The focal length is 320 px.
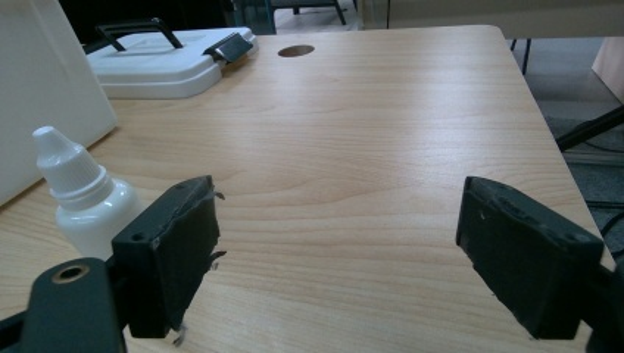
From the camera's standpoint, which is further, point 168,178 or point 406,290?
point 168,178

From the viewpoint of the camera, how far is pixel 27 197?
0.746 ft

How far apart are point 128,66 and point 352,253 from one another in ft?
1.141

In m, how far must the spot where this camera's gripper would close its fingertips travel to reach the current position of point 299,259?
0.056

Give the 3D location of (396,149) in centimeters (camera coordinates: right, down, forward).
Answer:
(5.8, -1.8, 21.8)

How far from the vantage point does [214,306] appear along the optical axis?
14.0cm

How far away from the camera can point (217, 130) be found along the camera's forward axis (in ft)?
0.896

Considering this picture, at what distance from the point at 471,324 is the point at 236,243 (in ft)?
0.370

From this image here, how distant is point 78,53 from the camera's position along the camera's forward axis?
25.1 centimetres

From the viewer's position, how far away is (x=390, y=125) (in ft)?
0.798

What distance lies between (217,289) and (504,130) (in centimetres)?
20.9

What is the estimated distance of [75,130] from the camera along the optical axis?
258 millimetres

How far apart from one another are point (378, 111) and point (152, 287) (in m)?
0.231

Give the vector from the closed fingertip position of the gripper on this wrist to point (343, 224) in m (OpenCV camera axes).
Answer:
(0.008, 0.019, 0.057)

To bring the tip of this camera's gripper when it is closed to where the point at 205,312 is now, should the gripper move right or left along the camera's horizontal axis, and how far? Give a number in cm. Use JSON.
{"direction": "left", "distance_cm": 5.5}

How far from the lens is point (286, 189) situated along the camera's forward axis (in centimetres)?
19.8

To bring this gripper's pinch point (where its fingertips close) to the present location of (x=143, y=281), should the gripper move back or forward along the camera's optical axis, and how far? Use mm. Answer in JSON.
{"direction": "back", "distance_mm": 49}

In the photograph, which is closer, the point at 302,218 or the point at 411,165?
the point at 302,218

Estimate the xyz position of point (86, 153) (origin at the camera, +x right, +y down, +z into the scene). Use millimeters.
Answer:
(-88, -9, 125)

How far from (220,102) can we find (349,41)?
208 millimetres

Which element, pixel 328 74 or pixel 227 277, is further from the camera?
pixel 328 74

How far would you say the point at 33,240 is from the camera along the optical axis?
0.191m

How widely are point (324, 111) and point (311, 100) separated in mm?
26

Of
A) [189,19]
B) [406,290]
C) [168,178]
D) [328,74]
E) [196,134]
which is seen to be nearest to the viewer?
[406,290]

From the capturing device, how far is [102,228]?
0.414 feet

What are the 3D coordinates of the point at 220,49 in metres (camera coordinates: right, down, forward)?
(-0.105, -0.147, 0.368)

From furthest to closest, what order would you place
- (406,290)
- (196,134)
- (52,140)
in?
(196,134) → (406,290) → (52,140)
